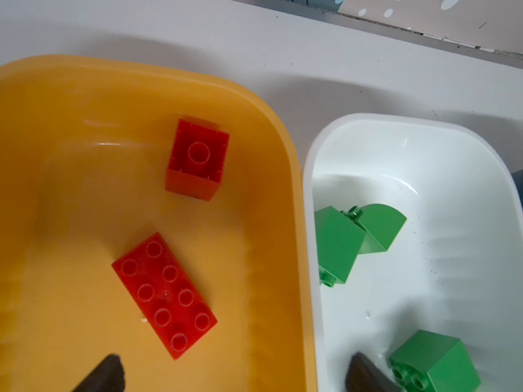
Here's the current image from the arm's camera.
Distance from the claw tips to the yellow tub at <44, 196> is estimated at 15.2cm.
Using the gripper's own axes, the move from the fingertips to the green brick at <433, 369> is 13.4cm to the right, 8.4cm down and 5.6cm forward.
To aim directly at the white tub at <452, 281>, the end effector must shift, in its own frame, down.
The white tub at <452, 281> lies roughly 21.9cm from the fingertips.
